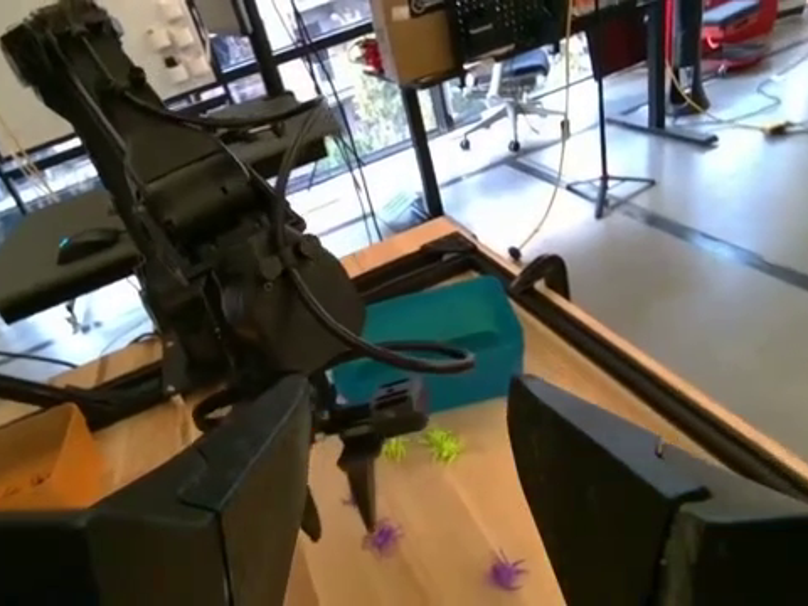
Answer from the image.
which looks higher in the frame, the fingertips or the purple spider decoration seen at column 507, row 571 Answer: the fingertips
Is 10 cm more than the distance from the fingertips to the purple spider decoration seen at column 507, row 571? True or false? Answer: false
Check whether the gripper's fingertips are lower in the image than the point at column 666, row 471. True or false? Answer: false
